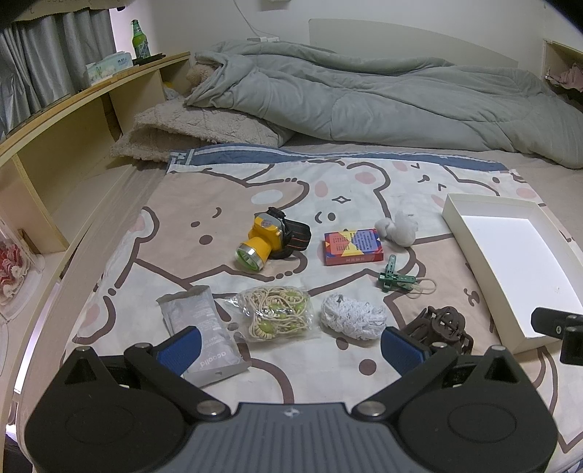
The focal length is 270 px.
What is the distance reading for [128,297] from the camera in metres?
0.36

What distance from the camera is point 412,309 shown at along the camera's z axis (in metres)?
0.35

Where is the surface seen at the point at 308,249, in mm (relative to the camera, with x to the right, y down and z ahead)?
(27, -30, 458)

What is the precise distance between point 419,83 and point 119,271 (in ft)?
3.52

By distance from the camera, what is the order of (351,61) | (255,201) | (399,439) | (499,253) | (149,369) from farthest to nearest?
(351,61) → (255,201) → (499,253) → (149,369) → (399,439)

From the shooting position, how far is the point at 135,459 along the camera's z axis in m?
0.04

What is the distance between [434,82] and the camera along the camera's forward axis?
0.75 meters

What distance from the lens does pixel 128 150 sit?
0.64 metres

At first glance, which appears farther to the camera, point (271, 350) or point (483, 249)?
point (483, 249)

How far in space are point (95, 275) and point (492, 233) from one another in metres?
0.79

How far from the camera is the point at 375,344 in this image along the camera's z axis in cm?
32.2

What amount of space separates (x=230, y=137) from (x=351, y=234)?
42.8 cm

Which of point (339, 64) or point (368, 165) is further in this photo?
point (339, 64)

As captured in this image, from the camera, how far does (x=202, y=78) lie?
60.4 centimetres

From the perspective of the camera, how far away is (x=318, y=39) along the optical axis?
2.953 feet

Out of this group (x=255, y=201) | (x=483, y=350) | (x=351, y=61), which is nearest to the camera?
(x=483, y=350)

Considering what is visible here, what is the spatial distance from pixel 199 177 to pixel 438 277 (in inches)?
21.51

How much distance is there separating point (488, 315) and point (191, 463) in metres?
0.43

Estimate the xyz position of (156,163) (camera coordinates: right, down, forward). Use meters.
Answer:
(-0.409, -0.316, 0.712)

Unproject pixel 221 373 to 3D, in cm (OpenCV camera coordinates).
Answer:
(-8.0, 12.2, 28.8)

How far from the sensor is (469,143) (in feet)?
2.27

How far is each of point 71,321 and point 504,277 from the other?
2.497ft

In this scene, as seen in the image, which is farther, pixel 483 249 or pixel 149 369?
pixel 483 249
